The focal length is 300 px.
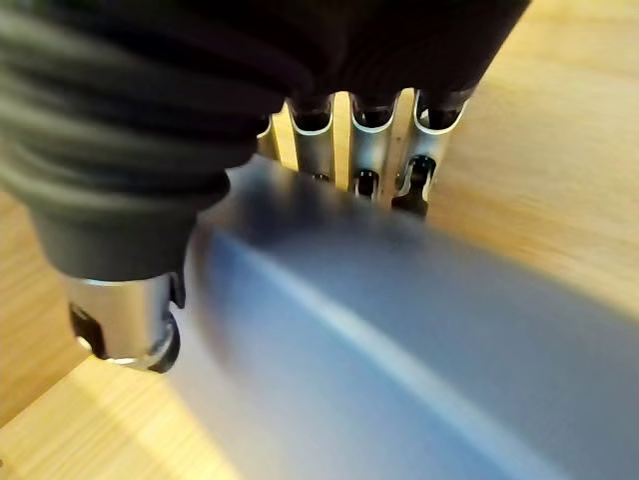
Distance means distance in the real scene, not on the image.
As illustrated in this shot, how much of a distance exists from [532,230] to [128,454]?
39.6cm

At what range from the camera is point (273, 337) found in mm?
93

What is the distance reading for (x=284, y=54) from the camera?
0.054 meters

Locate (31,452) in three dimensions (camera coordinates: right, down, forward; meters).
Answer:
(-0.283, 0.204, 0.294)

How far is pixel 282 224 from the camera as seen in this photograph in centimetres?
8.9

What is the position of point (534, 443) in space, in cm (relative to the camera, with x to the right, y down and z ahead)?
(3.8, 3.2, 5.0)

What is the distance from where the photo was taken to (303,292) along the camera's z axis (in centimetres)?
7.7

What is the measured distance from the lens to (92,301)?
0.211 ft

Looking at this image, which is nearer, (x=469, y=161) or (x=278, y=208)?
(x=278, y=208)

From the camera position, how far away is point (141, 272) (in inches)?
2.47

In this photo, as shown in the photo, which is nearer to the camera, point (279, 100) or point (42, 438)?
point (279, 100)

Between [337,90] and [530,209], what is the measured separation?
12.5cm

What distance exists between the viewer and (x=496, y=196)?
15.6 centimetres

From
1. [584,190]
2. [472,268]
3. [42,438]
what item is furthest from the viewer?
[42,438]

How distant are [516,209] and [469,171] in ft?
0.099

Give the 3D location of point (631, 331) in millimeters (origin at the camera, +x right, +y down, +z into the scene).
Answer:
(76, 19, 70)

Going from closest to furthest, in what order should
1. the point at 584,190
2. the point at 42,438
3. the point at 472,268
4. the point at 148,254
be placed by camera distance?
the point at 148,254, the point at 472,268, the point at 584,190, the point at 42,438

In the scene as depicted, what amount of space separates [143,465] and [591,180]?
410 mm

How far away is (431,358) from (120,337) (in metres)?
0.071

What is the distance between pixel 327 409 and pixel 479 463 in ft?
0.154

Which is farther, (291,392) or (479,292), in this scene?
(291,392)

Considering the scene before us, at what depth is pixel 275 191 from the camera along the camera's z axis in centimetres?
10.1

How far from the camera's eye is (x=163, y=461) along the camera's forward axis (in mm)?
299
